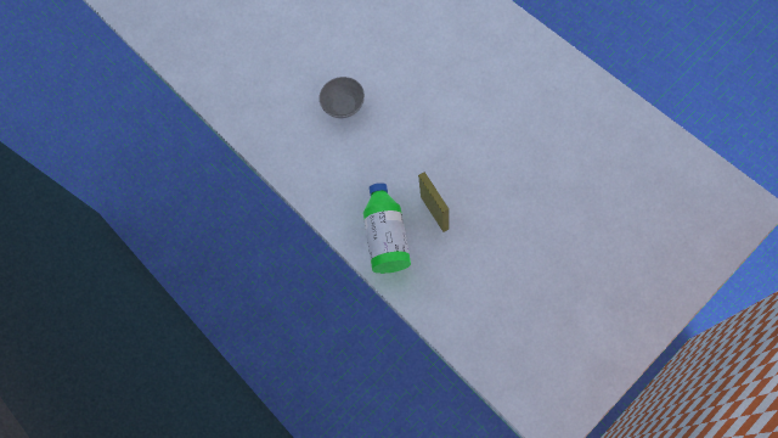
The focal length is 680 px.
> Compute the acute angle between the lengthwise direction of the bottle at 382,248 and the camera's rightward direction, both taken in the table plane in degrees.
81°
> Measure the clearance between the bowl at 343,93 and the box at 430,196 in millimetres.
186 mm
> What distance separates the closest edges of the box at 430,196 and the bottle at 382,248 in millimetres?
42 mm
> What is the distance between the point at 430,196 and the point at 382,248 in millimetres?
111 mm
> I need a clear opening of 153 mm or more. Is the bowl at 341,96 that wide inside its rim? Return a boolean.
false
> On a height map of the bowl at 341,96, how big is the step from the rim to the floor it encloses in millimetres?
27 mm
